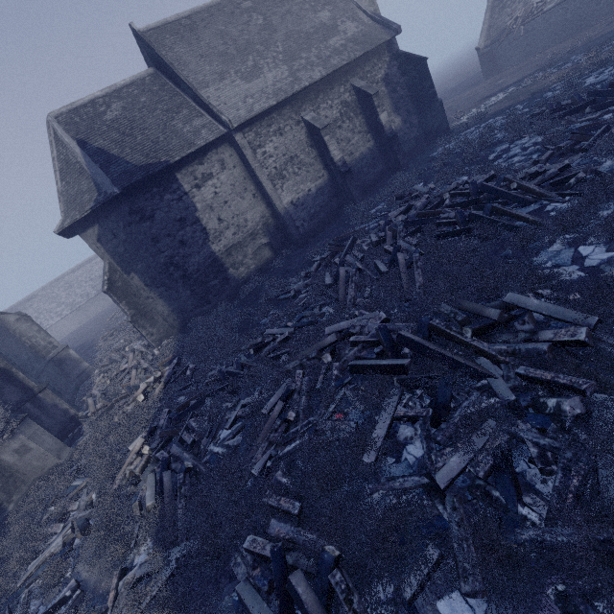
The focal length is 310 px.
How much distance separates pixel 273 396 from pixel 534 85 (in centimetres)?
2553

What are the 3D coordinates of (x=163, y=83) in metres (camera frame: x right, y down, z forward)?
(-7.55, -11.74, 16.16)

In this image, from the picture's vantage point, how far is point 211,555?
4941 millimetres

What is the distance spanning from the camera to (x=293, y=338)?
9.29 metres

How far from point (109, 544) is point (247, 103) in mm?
17790

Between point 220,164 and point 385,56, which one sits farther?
point 385,56

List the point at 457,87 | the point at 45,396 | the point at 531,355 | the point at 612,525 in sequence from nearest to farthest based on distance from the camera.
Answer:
the point at 612,525, the point at 531,355, the point at 45,396, the point at 457,87

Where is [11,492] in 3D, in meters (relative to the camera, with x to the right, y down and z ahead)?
(-9.72, 6.12, 10.12)

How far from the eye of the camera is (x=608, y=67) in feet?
47.9

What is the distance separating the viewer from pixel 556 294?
5.30 metres

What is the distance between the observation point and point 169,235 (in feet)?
48.8

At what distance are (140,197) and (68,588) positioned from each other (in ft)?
44.7

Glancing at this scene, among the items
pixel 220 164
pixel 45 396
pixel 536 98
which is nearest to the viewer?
pixel 45 396

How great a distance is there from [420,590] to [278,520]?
2048 millimetres

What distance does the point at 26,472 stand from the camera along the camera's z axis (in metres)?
10.4

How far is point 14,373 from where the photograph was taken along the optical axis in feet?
40.3

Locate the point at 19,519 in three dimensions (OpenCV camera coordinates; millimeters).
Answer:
(-8650, 6397, 9242)

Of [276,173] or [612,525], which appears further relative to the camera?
[276,173]

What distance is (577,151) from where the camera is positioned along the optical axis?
934 cm

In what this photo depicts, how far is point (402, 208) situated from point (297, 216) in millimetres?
6654

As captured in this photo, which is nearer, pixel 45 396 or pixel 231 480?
pixel 231 480

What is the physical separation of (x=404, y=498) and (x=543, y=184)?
383 inches

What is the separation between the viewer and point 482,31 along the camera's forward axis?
31.5 metres
